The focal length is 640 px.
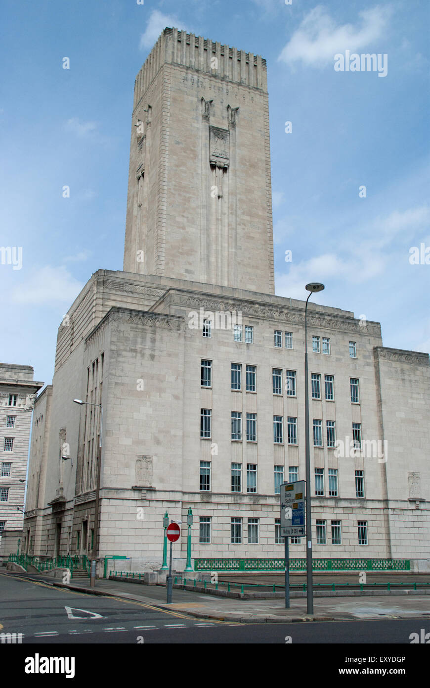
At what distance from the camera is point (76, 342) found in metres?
59.6

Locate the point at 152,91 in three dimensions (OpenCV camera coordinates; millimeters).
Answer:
(-6494, -26206, 66312)

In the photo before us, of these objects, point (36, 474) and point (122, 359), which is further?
point (36, 474)

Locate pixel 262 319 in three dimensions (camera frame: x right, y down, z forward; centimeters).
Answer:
(379, -192, 5122)

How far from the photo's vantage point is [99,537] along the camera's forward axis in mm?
40656

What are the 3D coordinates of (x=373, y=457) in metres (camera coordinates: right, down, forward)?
(13.11, 9.32, 52.69)

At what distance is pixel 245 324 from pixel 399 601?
91.8ft

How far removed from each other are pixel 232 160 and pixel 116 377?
29911 millimetres

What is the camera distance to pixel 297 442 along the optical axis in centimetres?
5009

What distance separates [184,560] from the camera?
135 feet

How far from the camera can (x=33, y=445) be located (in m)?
79.4

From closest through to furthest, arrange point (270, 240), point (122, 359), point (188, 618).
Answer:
1. point (188, 618)
2. point (122, 359)
3. point (270, 240)

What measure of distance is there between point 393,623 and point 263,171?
5434 cm

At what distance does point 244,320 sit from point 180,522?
1638 centimetres

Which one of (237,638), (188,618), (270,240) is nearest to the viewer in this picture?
(237,638)

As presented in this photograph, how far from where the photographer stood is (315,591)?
90.6 ft

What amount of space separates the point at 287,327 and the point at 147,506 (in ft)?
61.3

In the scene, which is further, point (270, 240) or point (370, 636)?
point (270, 240)

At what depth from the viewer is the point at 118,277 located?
178 ft

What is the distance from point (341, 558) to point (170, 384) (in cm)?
1869

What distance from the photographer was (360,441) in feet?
173

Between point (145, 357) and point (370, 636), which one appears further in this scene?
point (145, 357)

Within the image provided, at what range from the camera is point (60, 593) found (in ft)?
95.2
